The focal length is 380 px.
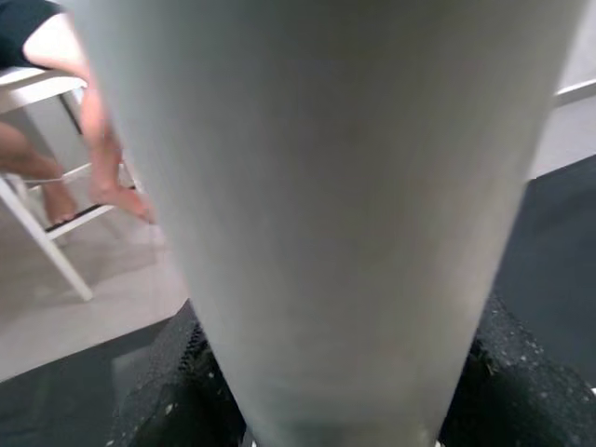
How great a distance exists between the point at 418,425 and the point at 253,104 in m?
0.055

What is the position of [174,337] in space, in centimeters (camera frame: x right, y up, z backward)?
(-2.2, -2.1, -6.7)

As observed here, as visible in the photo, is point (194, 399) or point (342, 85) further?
point (194, 399)

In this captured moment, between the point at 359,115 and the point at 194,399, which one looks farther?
the point at 194,399

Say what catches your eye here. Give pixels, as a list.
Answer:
- white stool [51,250]

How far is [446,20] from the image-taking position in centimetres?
3.3

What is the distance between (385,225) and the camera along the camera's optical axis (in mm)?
43

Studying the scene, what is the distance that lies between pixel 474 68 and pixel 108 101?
40mm

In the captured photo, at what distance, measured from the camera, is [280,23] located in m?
0.033

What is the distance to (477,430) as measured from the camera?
62mm

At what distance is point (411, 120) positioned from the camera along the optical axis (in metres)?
0.037

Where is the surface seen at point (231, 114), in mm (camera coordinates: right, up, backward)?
(-6, 10, -37)

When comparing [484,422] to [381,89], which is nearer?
[381,89]

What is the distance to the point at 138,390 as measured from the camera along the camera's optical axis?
60mm

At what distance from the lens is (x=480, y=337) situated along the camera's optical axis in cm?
6.2

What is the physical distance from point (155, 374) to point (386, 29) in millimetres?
60

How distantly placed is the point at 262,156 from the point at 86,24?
0.87 inches

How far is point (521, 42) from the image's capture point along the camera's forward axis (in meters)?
0.035
